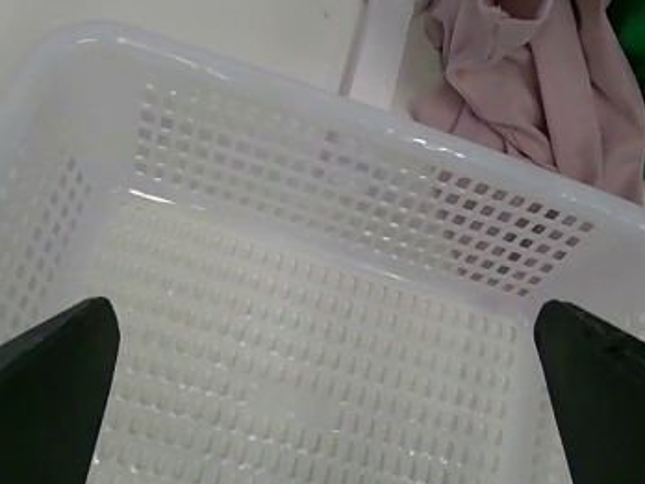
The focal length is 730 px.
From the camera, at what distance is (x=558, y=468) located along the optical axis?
15.34 inches

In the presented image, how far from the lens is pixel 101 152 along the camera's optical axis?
389 millimetres

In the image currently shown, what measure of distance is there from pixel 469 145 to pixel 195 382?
193 mm

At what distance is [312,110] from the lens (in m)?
0.356

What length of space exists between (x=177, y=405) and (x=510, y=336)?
0.205 metres

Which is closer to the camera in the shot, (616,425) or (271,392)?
(616,425)

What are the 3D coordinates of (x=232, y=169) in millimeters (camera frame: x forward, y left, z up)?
(398, 49, 40)

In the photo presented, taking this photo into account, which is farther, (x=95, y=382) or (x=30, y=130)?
(x=30, y=130)

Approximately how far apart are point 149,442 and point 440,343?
176 mm

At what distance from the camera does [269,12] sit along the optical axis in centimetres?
49.8

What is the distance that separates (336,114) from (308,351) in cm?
13.9

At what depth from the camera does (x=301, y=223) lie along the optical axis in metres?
0.423

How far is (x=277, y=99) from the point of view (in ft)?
1.162

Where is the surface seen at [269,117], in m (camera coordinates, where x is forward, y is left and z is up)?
(0.364, 0.026, 0.063)

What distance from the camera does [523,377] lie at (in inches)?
17.23

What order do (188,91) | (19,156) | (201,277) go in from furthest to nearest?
(201,277) → (188,91) → (19,156)

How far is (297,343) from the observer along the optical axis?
16.33 inches

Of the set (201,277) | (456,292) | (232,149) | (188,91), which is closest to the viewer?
(188,91)

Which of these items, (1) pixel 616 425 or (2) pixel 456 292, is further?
(2) pixel 456 292

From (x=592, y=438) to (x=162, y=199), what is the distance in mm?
339

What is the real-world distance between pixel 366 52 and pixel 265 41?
2.69 inches

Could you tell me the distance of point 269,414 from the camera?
39.6 centimetres

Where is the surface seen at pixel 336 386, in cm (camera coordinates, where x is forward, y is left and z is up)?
(41.1, -0.8, -8.2)
